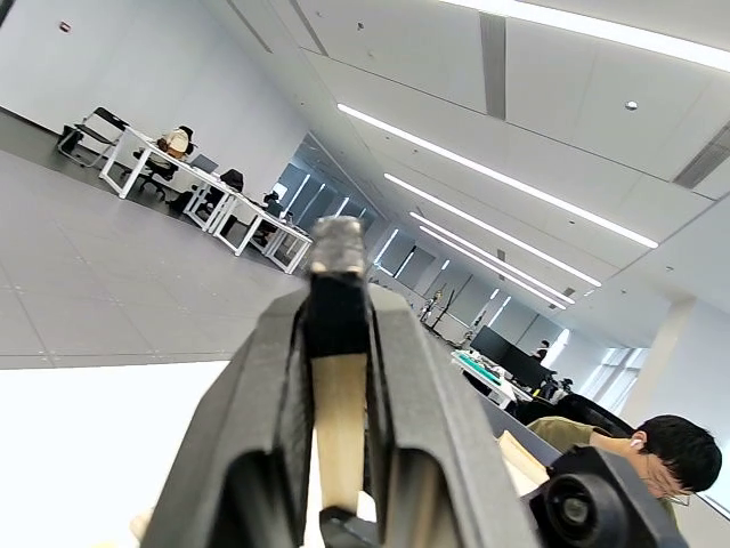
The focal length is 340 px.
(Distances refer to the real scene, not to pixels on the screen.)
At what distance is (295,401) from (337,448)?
0.037 metres

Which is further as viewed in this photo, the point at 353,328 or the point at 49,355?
the point at 49,355

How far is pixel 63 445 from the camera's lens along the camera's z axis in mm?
319

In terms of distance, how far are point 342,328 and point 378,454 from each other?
2.6cm

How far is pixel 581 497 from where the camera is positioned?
16.9 cm

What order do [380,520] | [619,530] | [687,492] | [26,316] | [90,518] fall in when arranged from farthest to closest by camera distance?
[26,316] > [687,492] > [90,518] > [619,530] > [380,520]

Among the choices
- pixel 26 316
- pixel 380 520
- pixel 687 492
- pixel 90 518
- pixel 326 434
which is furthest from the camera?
pixel 26 316

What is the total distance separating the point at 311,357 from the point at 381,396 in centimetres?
2.4

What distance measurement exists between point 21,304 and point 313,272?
1.841m

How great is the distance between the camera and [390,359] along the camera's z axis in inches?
2.53

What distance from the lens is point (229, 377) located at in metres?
0.064

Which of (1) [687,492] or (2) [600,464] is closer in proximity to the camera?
(2) [600,464]

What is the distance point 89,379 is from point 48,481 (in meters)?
0.144

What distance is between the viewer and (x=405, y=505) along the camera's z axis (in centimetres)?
5.8

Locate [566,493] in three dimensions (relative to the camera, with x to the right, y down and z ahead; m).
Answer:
(0.103, 0.104, 0.174)

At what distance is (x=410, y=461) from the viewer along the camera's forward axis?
5.5 cm

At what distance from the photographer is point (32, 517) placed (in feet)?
0.821

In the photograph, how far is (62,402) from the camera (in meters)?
0.359

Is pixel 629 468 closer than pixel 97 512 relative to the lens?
Yes

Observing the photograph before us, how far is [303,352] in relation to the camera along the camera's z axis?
74 mm

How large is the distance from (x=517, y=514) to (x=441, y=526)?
11 mm

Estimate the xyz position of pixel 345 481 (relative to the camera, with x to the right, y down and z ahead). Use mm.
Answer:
(-5, 58, 103)

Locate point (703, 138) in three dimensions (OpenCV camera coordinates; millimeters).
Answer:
(1876, -815, 1867)
